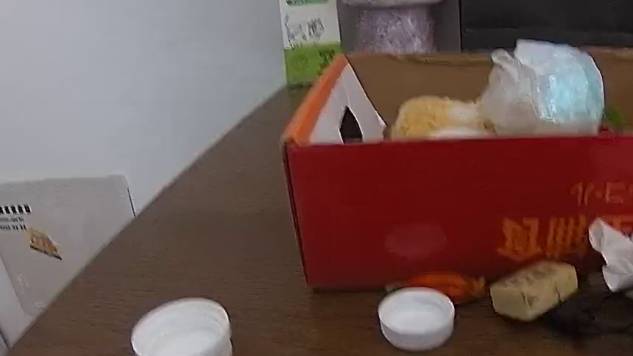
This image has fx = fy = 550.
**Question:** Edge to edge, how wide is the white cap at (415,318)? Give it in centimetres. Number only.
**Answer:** 2.9

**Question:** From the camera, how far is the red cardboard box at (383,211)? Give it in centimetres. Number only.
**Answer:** 22.6

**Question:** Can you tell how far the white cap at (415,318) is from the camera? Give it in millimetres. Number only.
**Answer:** 216

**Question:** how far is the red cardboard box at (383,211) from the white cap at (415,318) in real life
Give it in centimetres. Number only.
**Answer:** 4.6

